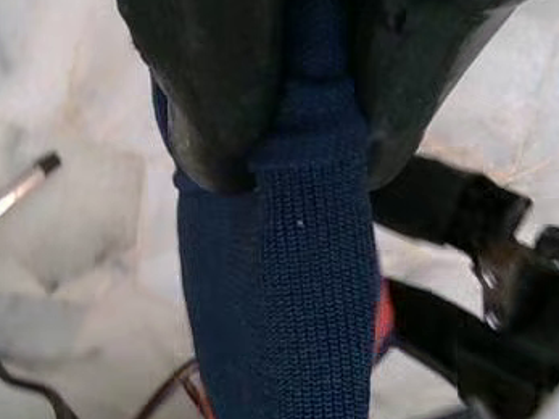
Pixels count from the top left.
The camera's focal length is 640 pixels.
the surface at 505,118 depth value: 0.832 m
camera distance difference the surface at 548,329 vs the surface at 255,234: 0.127 m
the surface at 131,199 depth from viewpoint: 0.928 m
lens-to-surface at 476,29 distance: 0.064 m
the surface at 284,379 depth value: 0.075 m
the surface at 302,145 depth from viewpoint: 0.069 m
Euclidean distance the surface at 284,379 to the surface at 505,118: 0.820 m
